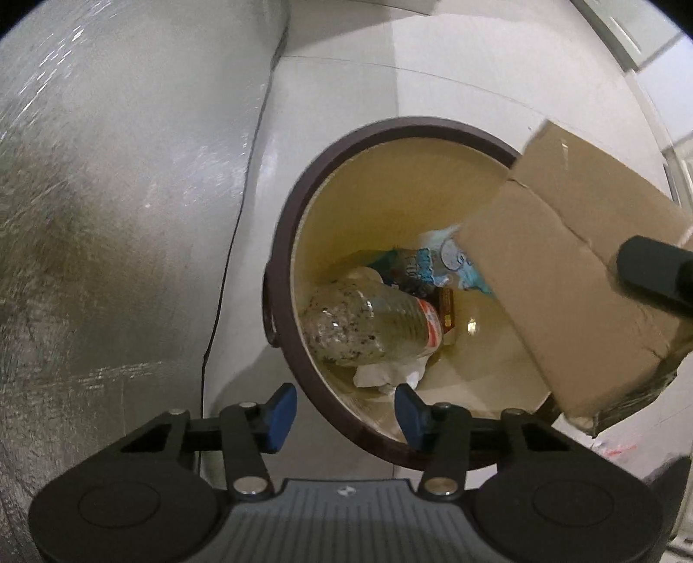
Between pixel (537, 432) and pixel (378, 42), how much farther out is the latter? 16.6 in
Between pixel (181, 399) and pixel (245, 146), how much farther out is the latter? 4.0 in
Between pixel (369, 433) and pixel (211, 219), how much farther out is the latter? 8.4 in
How far would I have to move to get from pixel (181, 399) to pixel (369, 433) in a straight line? 10.8 in
the depth at pixel (338, 491)? 2.4 in
How far is it from pixel (211, 219) over to pixel (537, 432)? 15.5 in
Distance, pixel (245, 146) to pixel (338, 491)? 19.9 in
